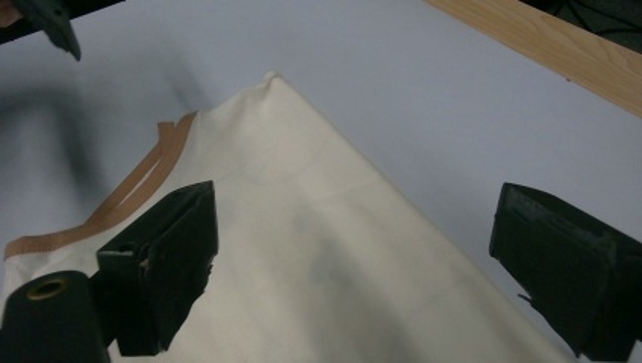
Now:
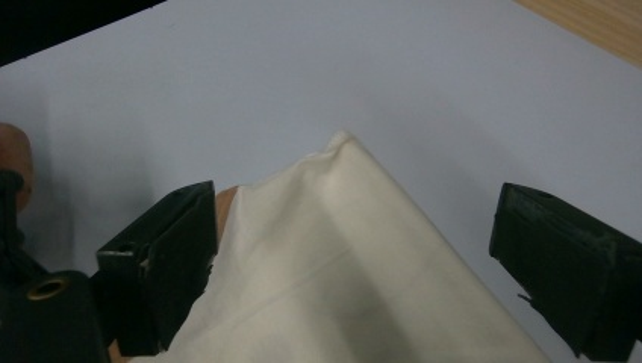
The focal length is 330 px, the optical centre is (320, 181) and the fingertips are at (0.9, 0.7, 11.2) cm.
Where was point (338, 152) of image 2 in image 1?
[269, 84]
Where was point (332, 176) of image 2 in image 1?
[267, 102]
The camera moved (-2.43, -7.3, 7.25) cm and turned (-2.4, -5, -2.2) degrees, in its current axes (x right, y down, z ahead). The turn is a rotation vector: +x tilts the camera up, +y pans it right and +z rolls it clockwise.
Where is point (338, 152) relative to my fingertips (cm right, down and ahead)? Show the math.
In image 1: (269, 84)
Lens distortion: small
Corrected for the turn = (269, 84) rotated by (2.4, 5, 2.2) degrees = (302, 68)
Disparity in y = 68 − 152 = -84 px
Pixels from centre = 68 − 181 = -113 px
Depth = (focal length × move down − pixels from centre × move ahead) ÷ disparity = (330 × (-7.3) − (-113) × 7.25) ÷ (-84) = (-2409 − (-819.25)) ÷ (-84) = -1589.75 ÷ (-84) = 18.9 cm
Right of the camera = (x − centre x) × depth ÷ focal length = (338 − 320) × 18.9 ÷ 330 = 1.0 cm
Down from the camera = (y − centre y) × depth ÷ focal length = (152 − 181) × 18.9 ÷ 330 = -1.7 cm
Offset = (right, down, depth) − fingertips = (1.0, -1.7, 18.9) − (0.9, 0.7, 11.2) = (0.1, -2.4, 7.7) cm
Would the fingertips close on that exact spot? no
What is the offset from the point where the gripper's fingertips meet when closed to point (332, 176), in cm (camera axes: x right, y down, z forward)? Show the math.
In image 1: (267, 102)
Lens distortion: small
Corrected for the turn = (267, 102) rotated by (2.4, 5, 2.2) degrees = (299, 87)
Disparity in y = 87 − 176 = -89 px
Pixels from centre = 87 − 181 = -94 px
Depth = (focal length × move down − pixels from centre × move ahead) ÷ disparity = (330 × (-7.3) − (-94) × 7.25) ÷ (-89) = (-2409 − (-681.5)) ÷ (-89) = -1727.5 ÷ (-89) = 19.4 cm
Right of the camera = (x − centre x) × depth ÷ focal length = (332 − 320) × 19.4 ÷ 330 = 0.7 cm
Down from the camera = (y − centre y) × depth ÷ focal length = (176 − 181) × 19.4 ÷ 330 = -0.3 cm
Offset = (right, down, depth) − fingertips = (0.7, -0.3, 19.4) − (0.9, 0.7, 11.2) = (-0.2, -1.0, 8.2) cm
Would the fingertips close on that exact spot? no
